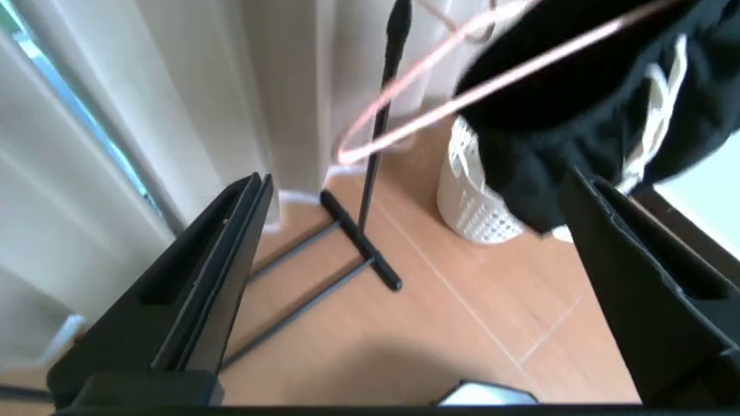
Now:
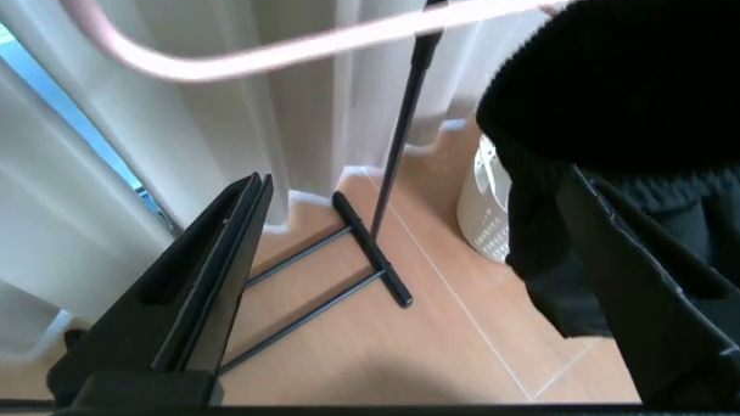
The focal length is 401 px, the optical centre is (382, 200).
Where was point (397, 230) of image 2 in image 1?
[381, 220]
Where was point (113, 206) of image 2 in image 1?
[123, 207]
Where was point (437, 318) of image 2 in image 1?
[426, 298]
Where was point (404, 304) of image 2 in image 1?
[395, 288]
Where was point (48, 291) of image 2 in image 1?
[57, 290]
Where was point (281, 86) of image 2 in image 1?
[269, 91]
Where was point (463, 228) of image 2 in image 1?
[443, 215]
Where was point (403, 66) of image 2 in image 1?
[378, 64]
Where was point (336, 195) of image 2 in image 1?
[323, 193]
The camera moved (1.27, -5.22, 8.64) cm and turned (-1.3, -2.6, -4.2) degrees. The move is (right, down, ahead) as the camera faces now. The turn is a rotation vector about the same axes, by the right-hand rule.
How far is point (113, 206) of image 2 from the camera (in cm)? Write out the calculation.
In image 1: (123, 207)
Lens distortion: small
Without the rotation = (123, 207) rotated by (1.3, 2.6, 4.2) degrees = (148, 180)
Disparity in x = 148 − 113 = 35 px
Pixels from centre = 148 − 382 = -234 px
Depth = (focal length × move right − pixels from centre × move ahead) ÷ disparity = (401 × 1.27 − (-234) × 8.64) ÷ 35 = (509.27 − (-2021.76)) ÷ 35 = 2531.03 ÷ 35 = 72.3 cm
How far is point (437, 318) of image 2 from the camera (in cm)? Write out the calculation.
In image 1: (426, 298)
Lens distortion: small
Without the rotation = (426, 298) rotated by (1.3, 2.6, 4.2) degrees = (437, 293)
Disparity in y = 293 − 318 = -25 px
Pixels from centre = 293 − 200 = 93 px
Depth = (focal length × move down − pixels from centre × move ahead) ÷ disparity = (401 × (-5.22) − 93 × 8.64) ÷ (-25) = (-2093.22 − 803.52) ÷ (-25) = -2896.74 ÷ (-25) = 115.9 cm
